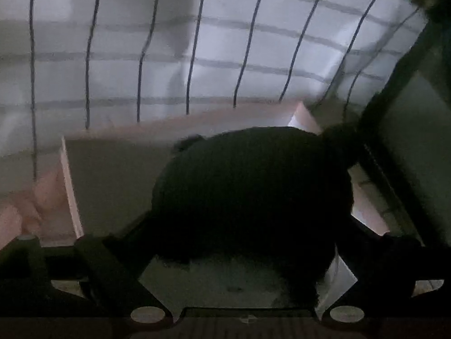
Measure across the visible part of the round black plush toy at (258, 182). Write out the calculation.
Actual size ≈ 4.7 cm
Edge pixels: (232, 257), (278, 127)
Size in the image = √((278 − 232)² + (257 − 127)²) = 138 px
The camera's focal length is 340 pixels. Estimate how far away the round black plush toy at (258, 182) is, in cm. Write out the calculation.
Depth = focal length × actual size ÷ size in the image = 340 × 4.7 ÷ 138 = 11.6 cm
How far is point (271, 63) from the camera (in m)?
0.321
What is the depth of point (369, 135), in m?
0.368
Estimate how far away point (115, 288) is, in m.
0.070
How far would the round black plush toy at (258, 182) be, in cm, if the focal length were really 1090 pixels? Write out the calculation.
Depth = focal length × actual size ÷ size in the image = 1090 × 4.7 ÷ 138 = 37.1 cm
